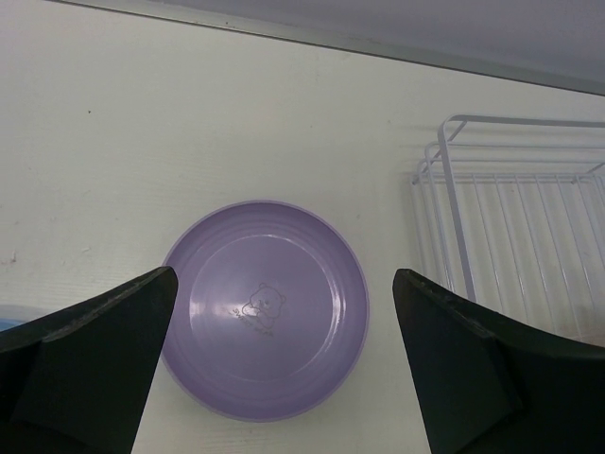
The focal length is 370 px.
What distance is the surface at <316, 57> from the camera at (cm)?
44.6 centimeters

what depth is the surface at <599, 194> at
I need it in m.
0.486 meters

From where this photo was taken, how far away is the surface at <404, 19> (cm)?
46.6 centimeters

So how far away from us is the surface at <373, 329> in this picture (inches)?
14.8 inches

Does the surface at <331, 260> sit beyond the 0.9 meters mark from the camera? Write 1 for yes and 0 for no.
0

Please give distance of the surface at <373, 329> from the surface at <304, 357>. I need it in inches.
3.0 inches

